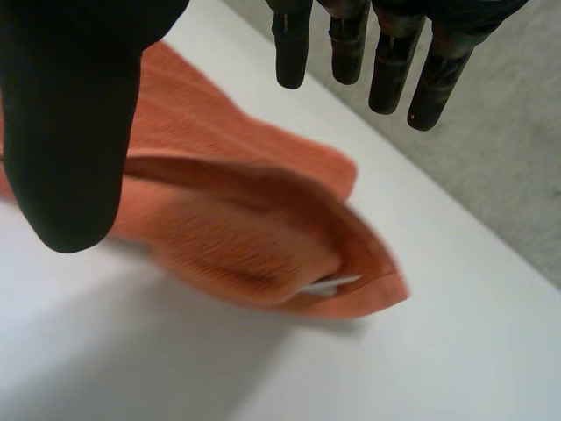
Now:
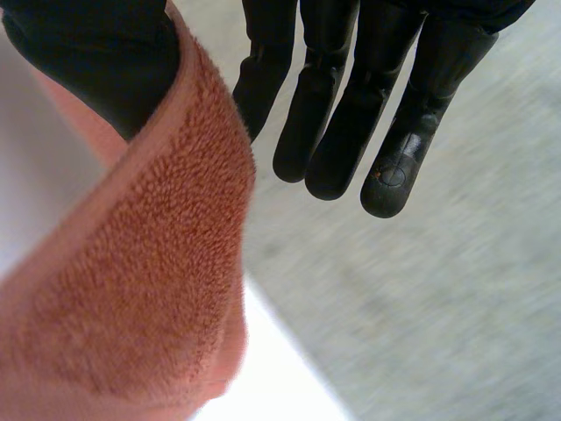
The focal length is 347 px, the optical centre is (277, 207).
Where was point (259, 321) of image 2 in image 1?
[441, 198]
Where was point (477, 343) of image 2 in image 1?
out of view
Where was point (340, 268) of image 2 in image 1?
[531, 126]
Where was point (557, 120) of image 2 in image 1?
out of view
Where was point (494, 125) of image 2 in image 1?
out of view
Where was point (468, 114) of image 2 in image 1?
out of view
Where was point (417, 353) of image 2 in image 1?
out of view
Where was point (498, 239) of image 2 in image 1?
out of view
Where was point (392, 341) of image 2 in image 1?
out of view
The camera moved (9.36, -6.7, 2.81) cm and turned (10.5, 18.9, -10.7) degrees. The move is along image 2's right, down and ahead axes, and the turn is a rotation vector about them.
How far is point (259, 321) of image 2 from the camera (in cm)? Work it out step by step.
Match in image 1: (441, 198)
Lens distortion: small
With the camera's turn undone = (441, 198) rotated by (-10.5, -18.9, 10.7) degrees = (311, 278)
Parallax in x = 311 - 259 = 52 px
Pixels from centre = 311 - 277 = 34 px
Depth = (focal length * move right - pixels from centre * move ahead) / parallax = (347 * 9.36 - 34 * 2.81) / 52 = (3247.92 - 95.54) / 52 = 3152.38 / 52 = 60.6 cm
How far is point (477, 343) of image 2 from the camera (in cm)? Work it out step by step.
Match in image 1: out of view, so can't triangulate
Depth by eye ~ 53.5 cm
